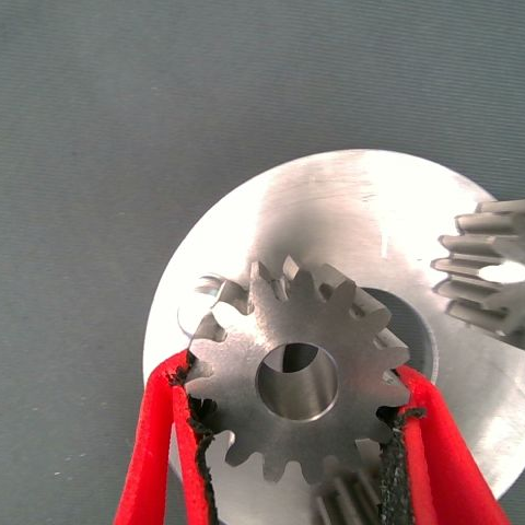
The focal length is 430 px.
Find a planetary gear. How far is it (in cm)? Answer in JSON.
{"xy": [296, 377], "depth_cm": 9.1}
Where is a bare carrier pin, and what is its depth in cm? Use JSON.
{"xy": [202, 290], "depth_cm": 12.6}
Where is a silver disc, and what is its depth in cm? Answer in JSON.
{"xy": [348, 219], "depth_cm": 12.4}
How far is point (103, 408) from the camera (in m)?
0.14
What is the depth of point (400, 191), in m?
0.12
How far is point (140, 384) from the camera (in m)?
0.14
